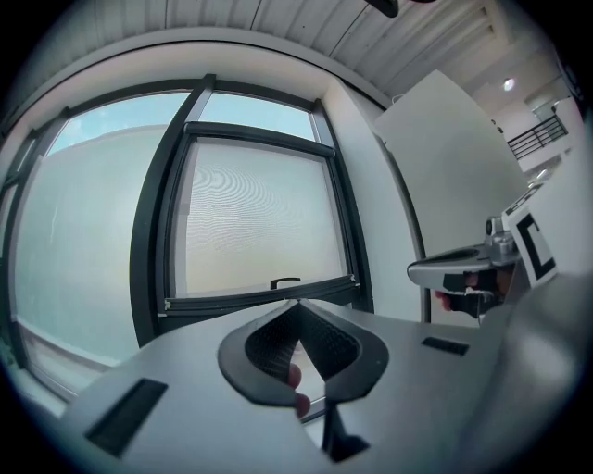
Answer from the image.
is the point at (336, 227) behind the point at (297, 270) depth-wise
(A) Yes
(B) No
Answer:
A
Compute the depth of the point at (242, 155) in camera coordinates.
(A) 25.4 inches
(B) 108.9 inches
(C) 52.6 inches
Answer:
A
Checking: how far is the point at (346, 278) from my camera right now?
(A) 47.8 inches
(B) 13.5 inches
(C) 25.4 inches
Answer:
C
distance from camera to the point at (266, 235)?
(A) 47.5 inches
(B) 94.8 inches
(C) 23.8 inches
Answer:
C
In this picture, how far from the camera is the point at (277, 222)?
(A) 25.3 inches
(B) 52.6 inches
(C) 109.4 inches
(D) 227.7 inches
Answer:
A
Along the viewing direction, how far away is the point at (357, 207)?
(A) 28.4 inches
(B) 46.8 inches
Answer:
A
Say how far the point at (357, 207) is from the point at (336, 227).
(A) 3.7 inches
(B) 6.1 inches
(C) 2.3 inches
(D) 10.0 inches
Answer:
B
